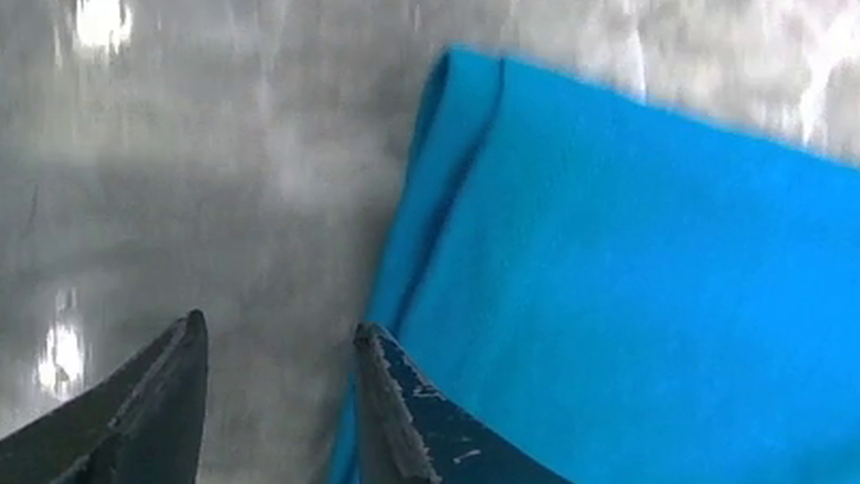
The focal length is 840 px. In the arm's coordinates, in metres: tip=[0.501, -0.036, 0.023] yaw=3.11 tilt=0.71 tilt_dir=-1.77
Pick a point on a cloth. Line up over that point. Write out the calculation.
Cloth: at (687, 309)
Spot straight below the gripper: (274, 330)
Error right in the picture ≈ 0.081 m
Error up in the picture ≈ 0.003 m
Picture right, in the arm's axes = (cos(yaw), sin(yaw)) = (cos(3.11), sin(3.11)) = (-1.000, 0.032)
Picture up, in the arm's axes = (-sin(yaw), cos(yaw)) = (-0.032, -1.000)
Move = error right × picture right + error up × picture up = 0.081 × (-1.000, 0.032) + 0.003 × (-0.032, -1.000) = (-0.081, 0.000) m
New position = tip + move = (0.501, -0.036) + (-0.081, 0.000) = (0.420, -0.036) m
Distance to move = √((-0.081)² + 0.000²) = 0.081 m
Lined up before moving (within 0.02 m)? 0.081 ≥ 0.02, so no
